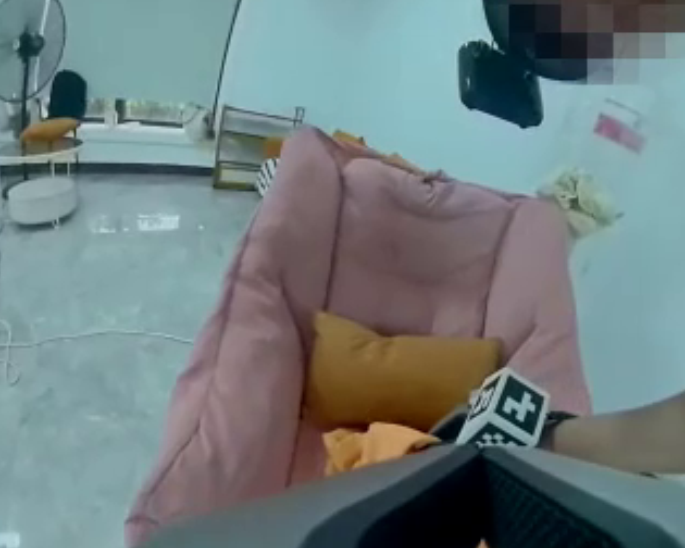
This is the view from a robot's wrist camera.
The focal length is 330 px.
The front-to-back separation from the spot at pixel [222, 364] back to the spot at pixel [305, 94] is 2.491 m.
Between the spot at pixel [442, 238] and the spot at pixel [255, 183], the more distant from the lens is the spot at pixel [255, 183].
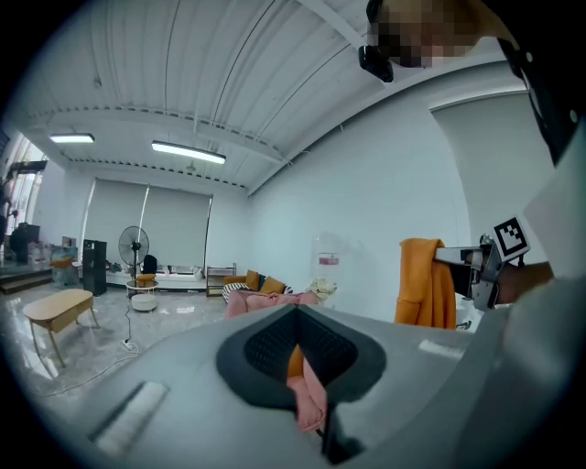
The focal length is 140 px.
The front-to-back separation from the spot at pixel [324, 118] back to the spot at pixel [174, 228] is 1.300 m.
Between the spot at pixel [381, 275] and the spot at pixel [261, 261], the more distant from the lens is the spot at pixel [261, 261].
